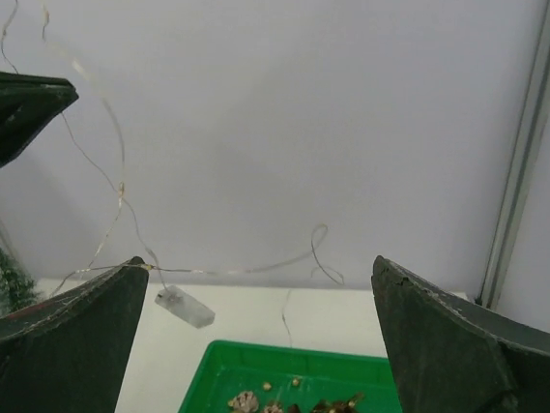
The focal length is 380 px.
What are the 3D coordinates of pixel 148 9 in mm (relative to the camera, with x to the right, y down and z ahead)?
(-221, -345, 660)

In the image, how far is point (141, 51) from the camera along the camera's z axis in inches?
27.54

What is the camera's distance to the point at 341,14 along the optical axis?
24.37 inches

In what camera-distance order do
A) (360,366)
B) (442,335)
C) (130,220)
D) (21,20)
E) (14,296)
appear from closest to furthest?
(442,335) < (14,296) < (360,366) < (21,20) < (130,220)

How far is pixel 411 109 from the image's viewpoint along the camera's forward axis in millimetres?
676

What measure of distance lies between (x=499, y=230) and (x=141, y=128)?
744 mm

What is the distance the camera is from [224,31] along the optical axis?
2.166 ft

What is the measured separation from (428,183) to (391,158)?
0.295 ft

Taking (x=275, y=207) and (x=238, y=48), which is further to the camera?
(x=275, y=207)

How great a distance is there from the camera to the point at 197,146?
778mm

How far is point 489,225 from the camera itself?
76.0 cm

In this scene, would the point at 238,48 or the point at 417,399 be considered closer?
the point at 417,399

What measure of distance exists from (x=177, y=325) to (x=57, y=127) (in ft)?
1.656

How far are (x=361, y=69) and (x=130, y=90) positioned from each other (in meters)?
0.442

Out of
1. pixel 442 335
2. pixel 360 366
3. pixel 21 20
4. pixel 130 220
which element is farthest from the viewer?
pixel 130 220

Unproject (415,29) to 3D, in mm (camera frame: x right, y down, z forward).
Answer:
(225, -284, 613)

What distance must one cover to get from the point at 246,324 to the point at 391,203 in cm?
40.1

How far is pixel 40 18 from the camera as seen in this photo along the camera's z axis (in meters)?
0.698

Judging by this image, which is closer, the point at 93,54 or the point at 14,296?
the point at 14,296

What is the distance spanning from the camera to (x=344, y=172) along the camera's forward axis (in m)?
0.756

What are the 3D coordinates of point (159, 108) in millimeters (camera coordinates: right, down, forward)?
(-228, -193, 750)

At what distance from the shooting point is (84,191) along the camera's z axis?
88.2cm

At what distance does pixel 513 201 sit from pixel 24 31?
974 mm
